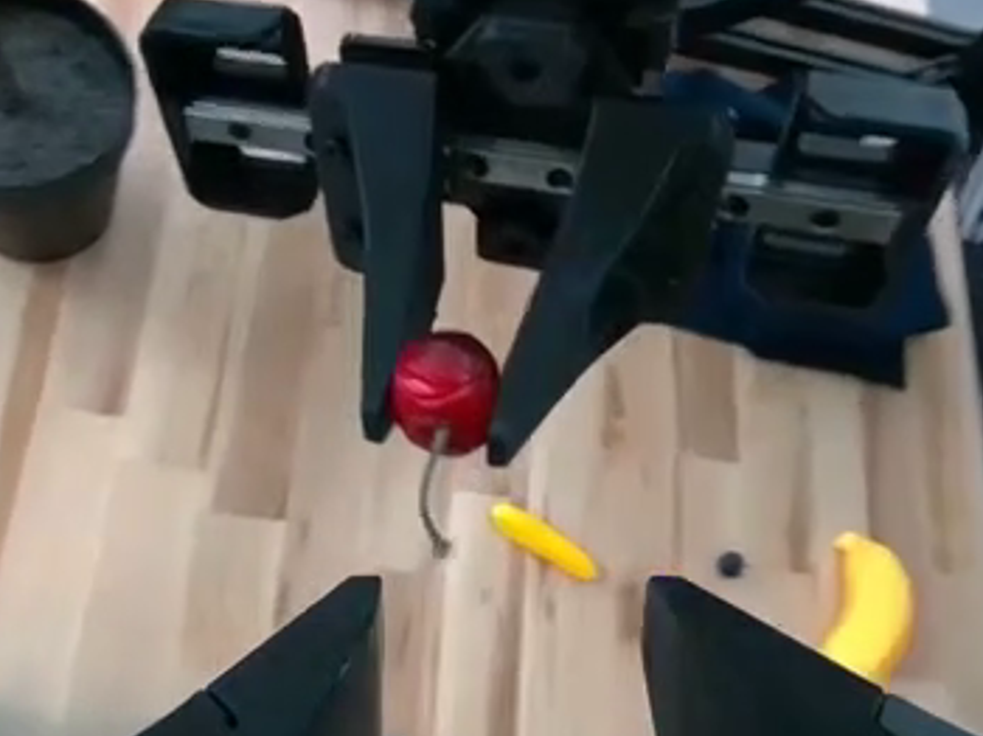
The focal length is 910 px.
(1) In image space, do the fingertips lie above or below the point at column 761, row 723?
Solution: above
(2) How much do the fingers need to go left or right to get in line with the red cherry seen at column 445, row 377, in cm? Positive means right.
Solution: -1.1
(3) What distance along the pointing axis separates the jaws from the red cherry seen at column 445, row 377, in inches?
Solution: 2.6
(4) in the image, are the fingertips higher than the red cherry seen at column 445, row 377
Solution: no
